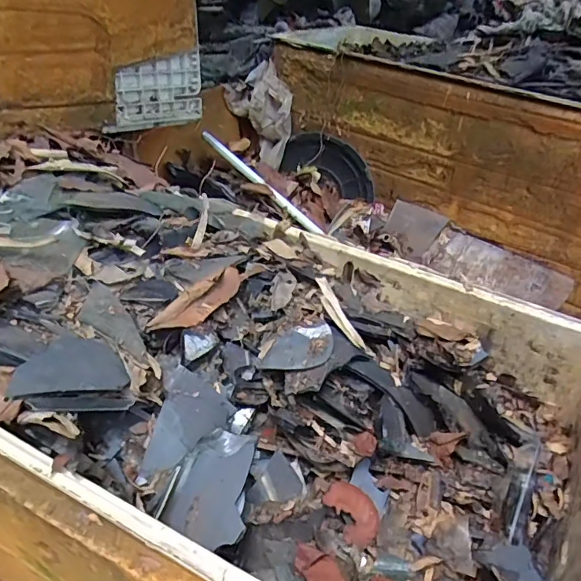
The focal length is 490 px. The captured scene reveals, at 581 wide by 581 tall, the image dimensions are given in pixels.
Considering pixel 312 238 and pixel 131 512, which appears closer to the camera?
pixel 131 512

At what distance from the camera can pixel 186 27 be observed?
1.029m

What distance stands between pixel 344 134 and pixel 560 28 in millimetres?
615

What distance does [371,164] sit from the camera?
143.4cm

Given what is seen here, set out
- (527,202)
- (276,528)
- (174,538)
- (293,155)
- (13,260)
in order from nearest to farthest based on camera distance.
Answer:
(174,538) → (276,528) → (13,260) → (527,202) → (293,155)

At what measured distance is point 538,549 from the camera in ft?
1.800

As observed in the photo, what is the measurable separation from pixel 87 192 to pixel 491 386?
0.675 m

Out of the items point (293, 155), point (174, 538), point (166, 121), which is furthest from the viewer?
point (293, 155)

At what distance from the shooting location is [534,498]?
580 millimetres

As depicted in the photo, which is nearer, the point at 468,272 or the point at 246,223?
the point at 246,223

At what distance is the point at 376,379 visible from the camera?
2.168 ft

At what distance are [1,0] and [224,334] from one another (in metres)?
0.674

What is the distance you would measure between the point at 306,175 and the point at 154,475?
1125 mm

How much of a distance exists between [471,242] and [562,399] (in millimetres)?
777

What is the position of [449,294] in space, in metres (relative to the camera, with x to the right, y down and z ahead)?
(0.226, 0.005, 0.703)

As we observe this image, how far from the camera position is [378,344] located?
0.711 m

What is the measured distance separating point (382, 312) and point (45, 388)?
1.502 ft

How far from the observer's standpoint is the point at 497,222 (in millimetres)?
1340

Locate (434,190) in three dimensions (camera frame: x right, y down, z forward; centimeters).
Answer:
(40.7, -28.3, 138.9)

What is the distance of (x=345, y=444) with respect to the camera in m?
0.596

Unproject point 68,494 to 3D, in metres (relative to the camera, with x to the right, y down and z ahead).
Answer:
(-0.171, 0.157, 0.380)

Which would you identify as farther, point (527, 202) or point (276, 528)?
point (527, 202)

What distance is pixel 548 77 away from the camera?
1181 millimetres
